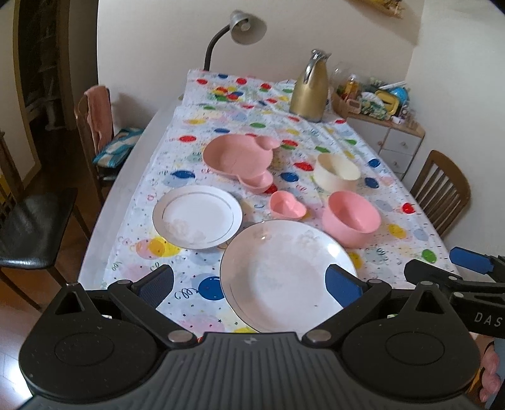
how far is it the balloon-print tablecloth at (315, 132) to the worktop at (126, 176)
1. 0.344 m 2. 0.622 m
2. 0.622 m
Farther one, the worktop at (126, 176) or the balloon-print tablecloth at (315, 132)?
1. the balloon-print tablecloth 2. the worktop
1. the balloon-print tablecloth
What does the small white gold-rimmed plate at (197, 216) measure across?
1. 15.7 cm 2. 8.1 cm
1. 15.7 cm
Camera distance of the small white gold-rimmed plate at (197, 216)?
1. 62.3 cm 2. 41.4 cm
2. 41.4 cm
